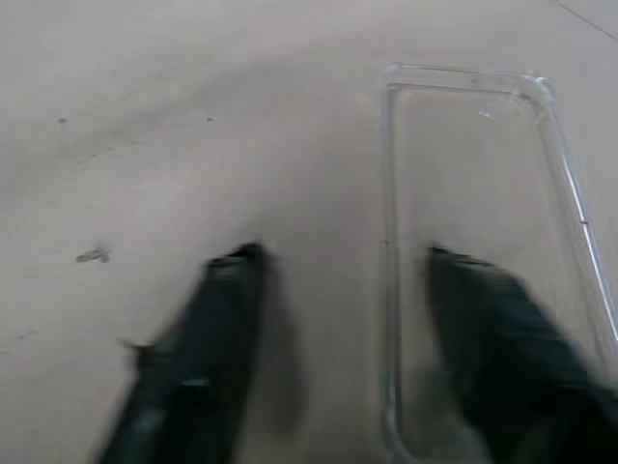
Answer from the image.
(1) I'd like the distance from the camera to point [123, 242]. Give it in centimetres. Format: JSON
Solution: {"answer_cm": 10.1}
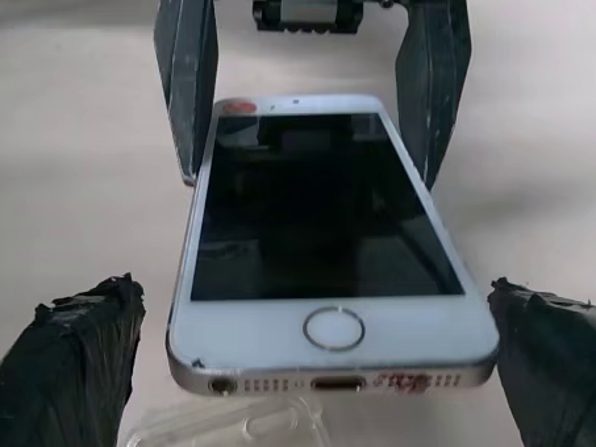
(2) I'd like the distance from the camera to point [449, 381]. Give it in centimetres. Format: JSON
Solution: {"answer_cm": 9.2}
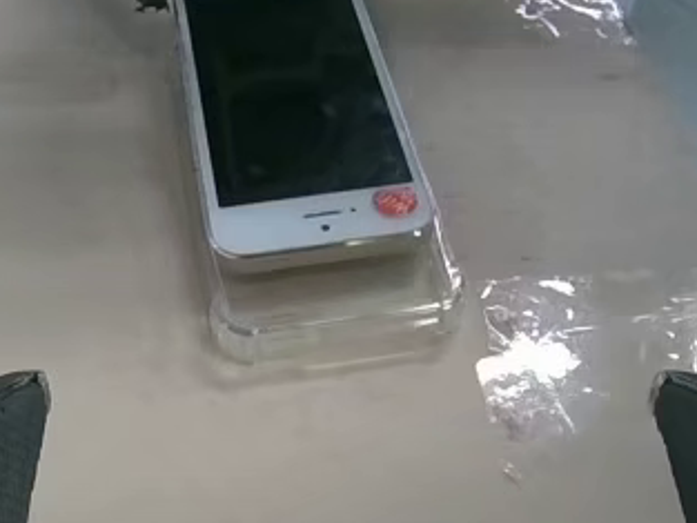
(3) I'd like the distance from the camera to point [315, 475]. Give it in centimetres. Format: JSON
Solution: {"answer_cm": 17.3}
